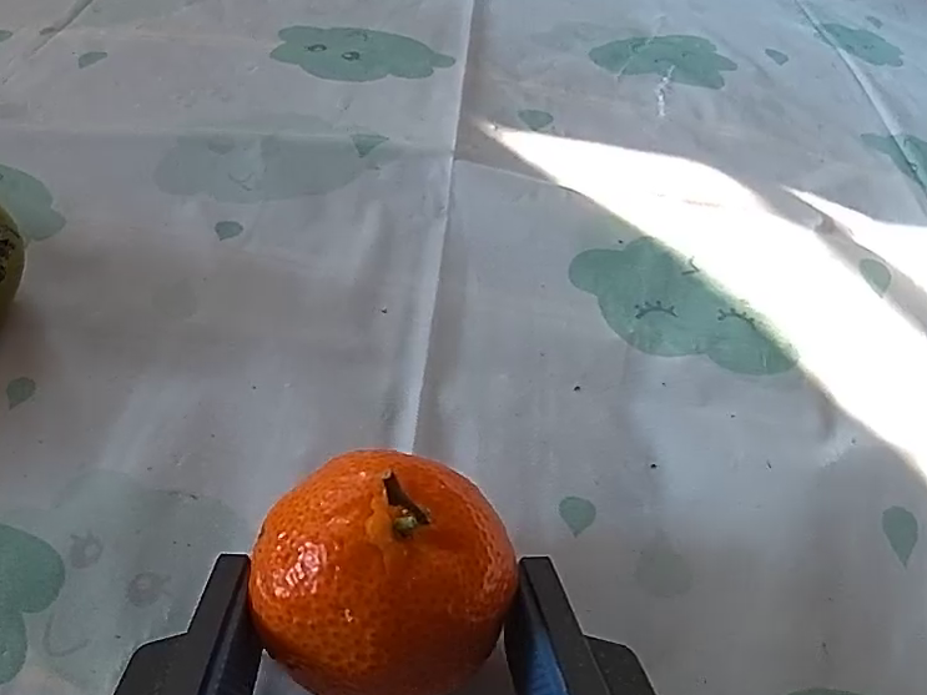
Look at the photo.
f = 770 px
the tangerine seen at 383,572 aperture needed - 0.037 m.
less depth (the cloth vs the tangerine seen at 383,572) - The tangerine.
